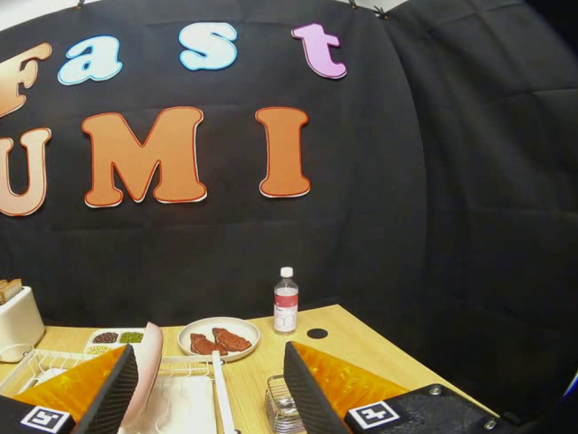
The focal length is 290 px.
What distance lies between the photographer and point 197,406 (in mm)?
365

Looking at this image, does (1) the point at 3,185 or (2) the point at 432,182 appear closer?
(1) the point at 3,185

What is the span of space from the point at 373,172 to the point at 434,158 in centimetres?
24.4

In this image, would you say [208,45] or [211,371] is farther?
[208,45]

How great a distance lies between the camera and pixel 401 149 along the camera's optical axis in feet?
2.987

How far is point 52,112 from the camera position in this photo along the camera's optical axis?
593mm

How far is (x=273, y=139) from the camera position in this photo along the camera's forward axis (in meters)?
0.809

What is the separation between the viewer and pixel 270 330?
69.7cm

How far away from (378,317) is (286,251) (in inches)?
17.97

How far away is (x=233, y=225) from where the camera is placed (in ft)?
2.594

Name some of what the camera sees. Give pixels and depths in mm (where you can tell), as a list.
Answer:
- white dish rack (185,422): 316 mm
- pink plate (146,373)
- white toaster (4,323): 336 mm
- small wire basket (283,408)
- capped plastic bottle (286,302): 651 mm

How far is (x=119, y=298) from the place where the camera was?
2.301 ft

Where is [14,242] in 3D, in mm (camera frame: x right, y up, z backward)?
(-814, -80, -580)

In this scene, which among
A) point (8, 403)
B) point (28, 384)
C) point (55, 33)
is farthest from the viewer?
point (55, 33)

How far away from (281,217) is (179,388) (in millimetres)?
576

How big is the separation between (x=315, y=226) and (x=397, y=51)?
0.843 meters

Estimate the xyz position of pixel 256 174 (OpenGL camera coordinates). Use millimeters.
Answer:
(-88, 135, -801)

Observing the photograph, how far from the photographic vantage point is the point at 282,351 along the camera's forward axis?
0.588m
